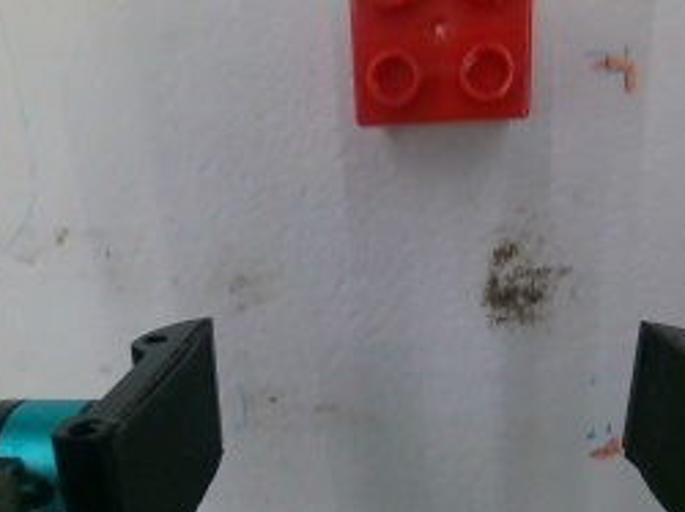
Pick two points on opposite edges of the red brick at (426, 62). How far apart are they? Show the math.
True span ≈ 3.0 cm
Endpoints: (354, 62), (530, 62)
Span in pixels = 530 - 354 = 176 px
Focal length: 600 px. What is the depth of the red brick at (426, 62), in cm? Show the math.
Depth = focal length × true span / span in pixels = 600 × 3.0 / 176 = 10.2 cm
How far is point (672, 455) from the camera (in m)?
0.091
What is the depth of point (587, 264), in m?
0.149
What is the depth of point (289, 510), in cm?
18.4
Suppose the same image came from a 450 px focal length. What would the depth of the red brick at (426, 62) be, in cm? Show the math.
Depth = focal length × true span / span in pixels = 450 × 3.0 / 176 = 7.7 cm
